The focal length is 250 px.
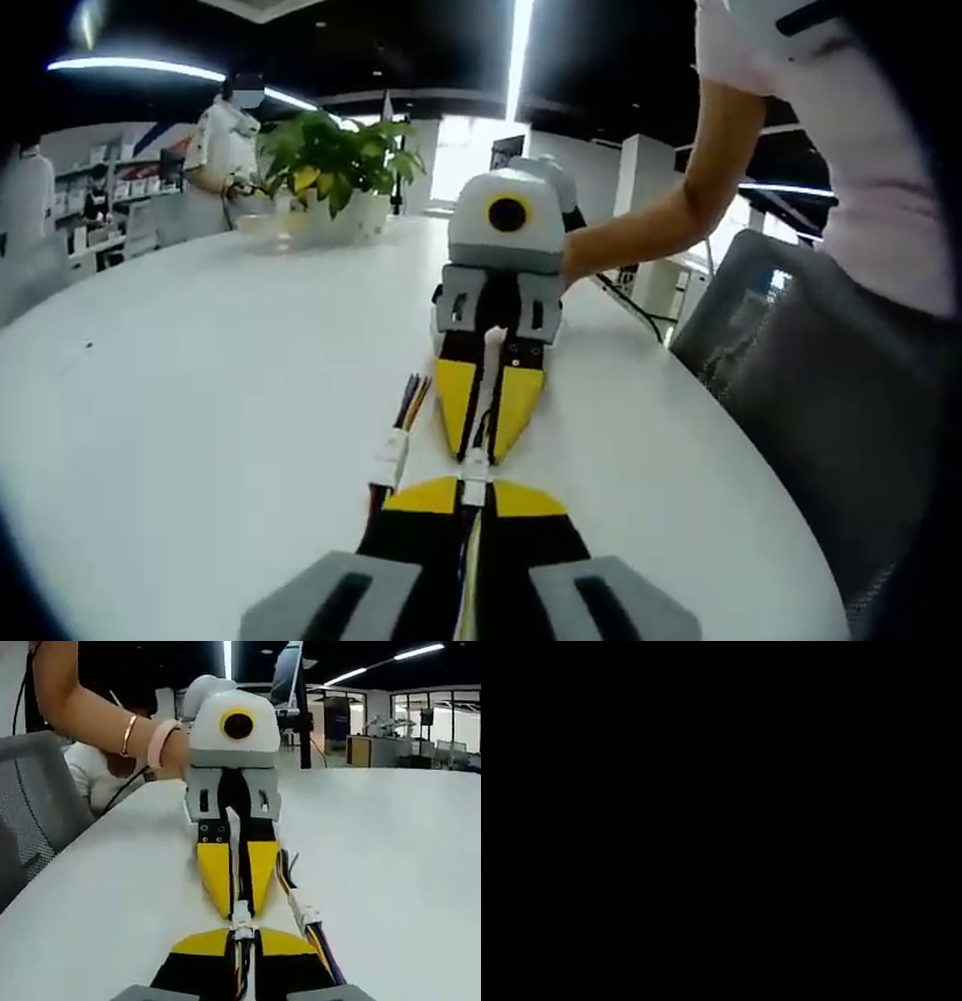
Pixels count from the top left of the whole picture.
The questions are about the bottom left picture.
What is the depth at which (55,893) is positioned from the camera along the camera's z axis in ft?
0.554

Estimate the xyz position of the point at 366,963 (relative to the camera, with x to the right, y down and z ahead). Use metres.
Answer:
(0.067, 0.075, 0.102)

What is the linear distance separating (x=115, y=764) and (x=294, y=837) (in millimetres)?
619

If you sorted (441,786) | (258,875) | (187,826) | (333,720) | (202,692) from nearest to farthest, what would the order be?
(258,875), (202,692), (187,826), (441,786), (333,720)

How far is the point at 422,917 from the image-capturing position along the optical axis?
0.122 meters

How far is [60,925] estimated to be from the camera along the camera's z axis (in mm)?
134

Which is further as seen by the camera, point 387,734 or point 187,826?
point 387,734

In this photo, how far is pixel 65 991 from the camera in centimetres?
8.4

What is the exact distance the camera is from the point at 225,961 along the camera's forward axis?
8.2cm

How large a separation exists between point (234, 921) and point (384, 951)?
0.295ft

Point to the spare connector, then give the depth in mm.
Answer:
(306, 917), 129 mm

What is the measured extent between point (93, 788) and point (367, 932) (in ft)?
2.468

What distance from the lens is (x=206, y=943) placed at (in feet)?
0.309

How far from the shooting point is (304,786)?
1.510 feet

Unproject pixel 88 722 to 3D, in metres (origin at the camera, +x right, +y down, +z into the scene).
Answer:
(-0.204, -0.133, 0.267)

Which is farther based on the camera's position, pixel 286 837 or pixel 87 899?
pixel 286 837

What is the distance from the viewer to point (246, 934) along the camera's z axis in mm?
124

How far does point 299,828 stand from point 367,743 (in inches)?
191.63
